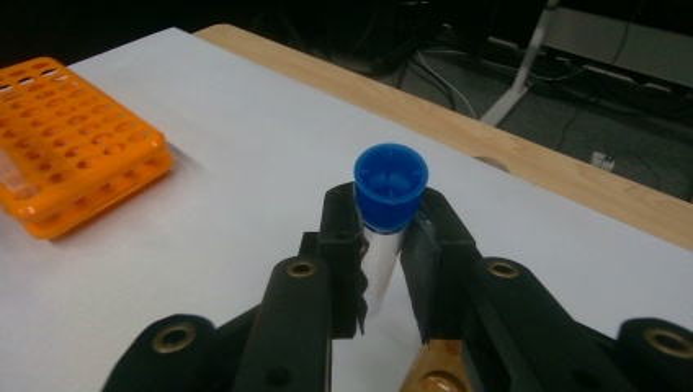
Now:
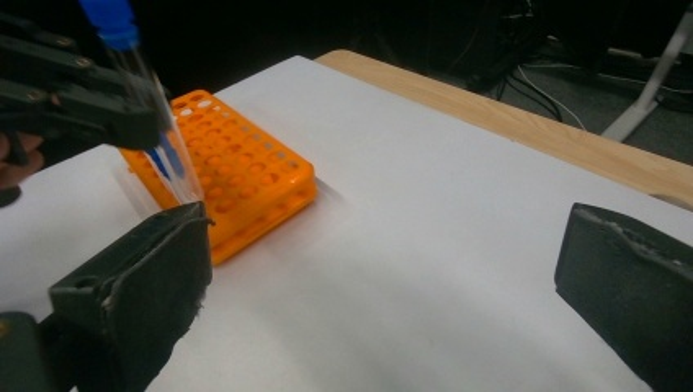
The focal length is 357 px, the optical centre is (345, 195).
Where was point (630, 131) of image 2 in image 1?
[506, 112]
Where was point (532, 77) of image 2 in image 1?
[429, 62]
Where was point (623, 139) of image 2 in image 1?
[501, 118]
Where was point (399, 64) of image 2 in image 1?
[304, 45]
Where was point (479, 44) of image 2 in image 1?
[379, 28]
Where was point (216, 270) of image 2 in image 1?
[57, 244]
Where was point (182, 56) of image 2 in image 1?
[45, 23]
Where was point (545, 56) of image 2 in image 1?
[441, 43]
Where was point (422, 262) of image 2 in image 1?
[271, 222]
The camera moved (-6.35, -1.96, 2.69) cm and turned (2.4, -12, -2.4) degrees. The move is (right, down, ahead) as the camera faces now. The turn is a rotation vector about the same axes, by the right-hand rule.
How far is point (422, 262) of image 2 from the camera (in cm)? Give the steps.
In image 1: (271, 222)
Lens distortion: small
Without the rotation = (271, 222) rotated by (-2.4, 12, 2.4) degrees = (345, 235)
Parallax in x = 345 − 422 = -77 px
Pixels from centre = 345 − 345 = 0 px
Depth = (focal length × move right − pixels from centre × move ahead) ÷ parallax = (357 × (-6.35) − 0 × 2.69) ÷ (-77) = (-2266.95 − 0) ÷ (-77) = -2266.95 ÷ (-77) = 29.4 cm
